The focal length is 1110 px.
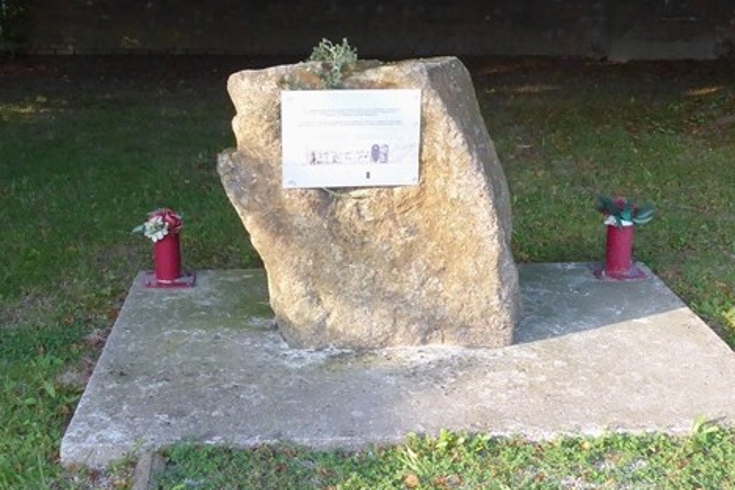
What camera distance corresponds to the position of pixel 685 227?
23.9ft

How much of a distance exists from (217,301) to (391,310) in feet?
3.58

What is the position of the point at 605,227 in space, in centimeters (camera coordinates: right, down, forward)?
(140, -10, 654)

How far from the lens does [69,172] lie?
8810 millimetres

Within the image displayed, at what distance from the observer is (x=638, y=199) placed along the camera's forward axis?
7.96 m

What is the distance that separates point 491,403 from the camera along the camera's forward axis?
14.9 feet

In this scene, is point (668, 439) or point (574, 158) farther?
point (574, 158)

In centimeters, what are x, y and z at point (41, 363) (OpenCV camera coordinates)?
(-151, 55, 507)

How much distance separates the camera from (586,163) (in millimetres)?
9121

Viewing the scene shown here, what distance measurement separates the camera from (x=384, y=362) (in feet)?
16.3

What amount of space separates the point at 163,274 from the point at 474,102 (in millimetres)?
1931

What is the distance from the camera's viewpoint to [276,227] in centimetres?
503

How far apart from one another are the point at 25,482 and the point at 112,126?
7234mm

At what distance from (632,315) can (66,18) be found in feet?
39.8

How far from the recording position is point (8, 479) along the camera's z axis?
406 centimetres

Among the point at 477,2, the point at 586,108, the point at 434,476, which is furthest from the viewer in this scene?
the point at 477,2

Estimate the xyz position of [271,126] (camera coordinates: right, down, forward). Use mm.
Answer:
(-429, -531, 4974)

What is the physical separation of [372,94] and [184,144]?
17.4 ft

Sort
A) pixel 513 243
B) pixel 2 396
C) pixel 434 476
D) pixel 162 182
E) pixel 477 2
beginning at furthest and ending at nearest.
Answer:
pixel 477 2 → pixel 162 182 → pixel 513 243 → pixel 2 396 → pixel 434 476

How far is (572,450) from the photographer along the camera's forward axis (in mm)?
4178

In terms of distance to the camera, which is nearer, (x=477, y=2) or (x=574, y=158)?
(x=574, y=158)

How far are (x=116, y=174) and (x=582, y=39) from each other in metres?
9.00

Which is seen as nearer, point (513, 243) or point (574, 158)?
point (513, 243)
